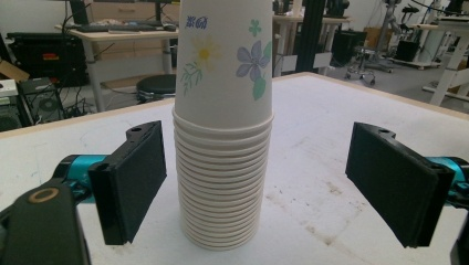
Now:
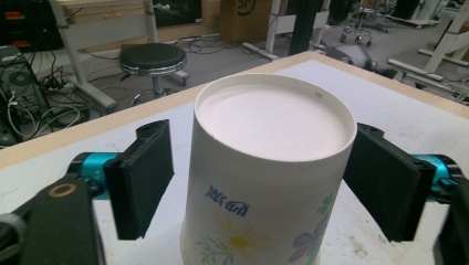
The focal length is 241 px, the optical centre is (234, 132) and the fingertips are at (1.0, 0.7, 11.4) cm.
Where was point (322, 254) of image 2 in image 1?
[300, 191]
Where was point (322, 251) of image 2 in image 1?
[300, 189]
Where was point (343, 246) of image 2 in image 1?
[320, 188]
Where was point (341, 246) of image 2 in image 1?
[318, 188]
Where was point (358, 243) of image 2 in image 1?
[334, 186]
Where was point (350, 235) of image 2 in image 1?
[327, 181]
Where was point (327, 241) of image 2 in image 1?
[306, 184]
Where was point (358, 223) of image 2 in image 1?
[336, 174]
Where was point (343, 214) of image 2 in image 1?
[323, 169]
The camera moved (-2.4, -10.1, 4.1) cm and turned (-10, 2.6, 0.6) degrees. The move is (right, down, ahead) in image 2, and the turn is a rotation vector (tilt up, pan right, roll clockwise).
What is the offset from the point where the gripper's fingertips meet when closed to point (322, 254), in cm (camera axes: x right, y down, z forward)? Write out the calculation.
Same point in image 1: (300, 191)
Lens distortion: small
With the camera's turn undone = (300, 191) rotated by (10, -2.6, -0.6) degrees = (287, 147)
Shift in y = 147 − 254 = -107 px
Pixels from centre = 147 − 132 = 15 px
Depth = (focal length × move down − pixels from centre × move ahead) ÷ shift = (241 × (-10.1) − 15 × 4.1) ÷ (-107) = (-2434.1 − 61.5) ÷ (-107) = -2495.6 ÷ (-107) = 23.3 cm
Right of the camera ≈ 8.6 cm
Down from the camera ≈ 12.0 cm
Offset = (right, down, depth) − fingertips = (8.6, 12.0, 23.3) − (1.0, 0.7, 11.4) = (7.6, 11.3, 11.9) cm
Between the fingers? no
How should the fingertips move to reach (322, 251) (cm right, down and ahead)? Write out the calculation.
Same point in image 1: (300, 189)
Lens distortion: small
With the camera's turn undone = (300, 189) rotated by (10, -2.6, -0.6) degrees = (287, 145)
Shift in y = 145 − 251 = -106 px
Pixels from centre = 145 − 132 = 13 px
Depth = (focal length × move down − pixels from centre × move ahead) ÷ shift = (241 × (-10.1) − 13 × 4.1) ÷ (-106) = (-2434.1 − 53.3) ÷ (-106) = -2487.4 ÷ (-106) = 23.5 cm
Right of the camera ≈ 8.6 cm
Down from the camera ≈ 11.8 cm
Offset = (right, down, depth) − fingertips = (8.6, 11.8, 23.5) − (1.0, 0.7, 11.4) = (7.6, 11.1, 12.1) cm
Between the fingers? no
